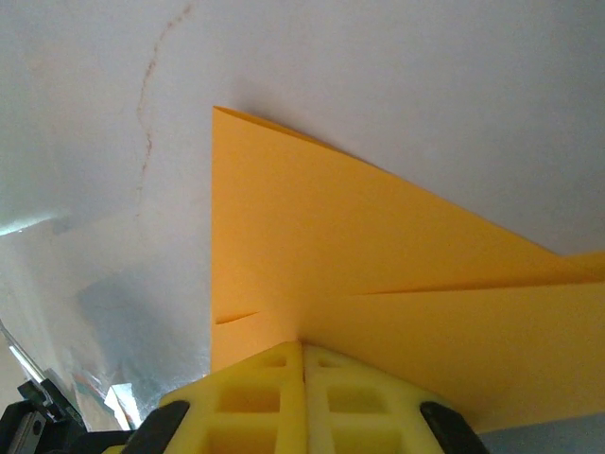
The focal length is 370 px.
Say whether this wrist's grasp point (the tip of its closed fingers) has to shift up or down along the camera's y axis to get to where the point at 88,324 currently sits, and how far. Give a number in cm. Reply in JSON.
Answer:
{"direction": "down", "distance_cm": 2.6}

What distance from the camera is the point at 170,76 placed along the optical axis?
83 millimetres

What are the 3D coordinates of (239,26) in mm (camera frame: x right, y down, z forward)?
(-11, -36, 66)

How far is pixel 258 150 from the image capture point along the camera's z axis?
0.073 metres

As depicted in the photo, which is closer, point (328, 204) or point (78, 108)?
point (328, 204)

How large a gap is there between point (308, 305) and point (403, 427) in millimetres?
32

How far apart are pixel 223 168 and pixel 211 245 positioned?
0.91 inches

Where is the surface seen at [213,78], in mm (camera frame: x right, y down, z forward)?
(-18, -30, 75)

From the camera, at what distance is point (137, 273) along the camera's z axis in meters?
0.143

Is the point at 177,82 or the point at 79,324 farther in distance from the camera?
the point at 79,324

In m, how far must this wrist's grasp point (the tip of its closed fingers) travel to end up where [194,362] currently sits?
0.068

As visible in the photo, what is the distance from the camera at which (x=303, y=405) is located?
0.062m

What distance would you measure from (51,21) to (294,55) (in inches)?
3.51

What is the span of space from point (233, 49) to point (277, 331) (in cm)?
6.5

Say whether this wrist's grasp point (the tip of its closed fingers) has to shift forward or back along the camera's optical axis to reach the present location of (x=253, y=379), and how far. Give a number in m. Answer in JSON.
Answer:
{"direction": "back", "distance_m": 0.023}

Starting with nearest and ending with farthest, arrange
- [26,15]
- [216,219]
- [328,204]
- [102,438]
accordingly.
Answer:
[328,204] < [216,219] < [26,15] < [102,438]

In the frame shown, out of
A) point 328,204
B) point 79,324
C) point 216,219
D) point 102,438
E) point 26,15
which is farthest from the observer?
point 79,324

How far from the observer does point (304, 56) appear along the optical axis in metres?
0.060

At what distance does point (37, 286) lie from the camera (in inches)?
10.90

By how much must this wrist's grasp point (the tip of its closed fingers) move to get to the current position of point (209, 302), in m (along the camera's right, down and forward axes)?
(-0.030, -0.010, 0.021)

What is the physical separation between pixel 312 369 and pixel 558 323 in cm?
4.4

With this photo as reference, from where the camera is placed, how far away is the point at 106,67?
9.8 centimetres

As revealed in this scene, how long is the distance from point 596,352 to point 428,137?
0.125 ft

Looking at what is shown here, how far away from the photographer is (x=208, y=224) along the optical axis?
0.098 metres

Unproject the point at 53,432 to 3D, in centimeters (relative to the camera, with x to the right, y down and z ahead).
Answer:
(-29.6, 24.6, 44.1)

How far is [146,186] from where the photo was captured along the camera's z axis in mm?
110

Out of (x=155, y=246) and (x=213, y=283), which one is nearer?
(x=213, y=283)
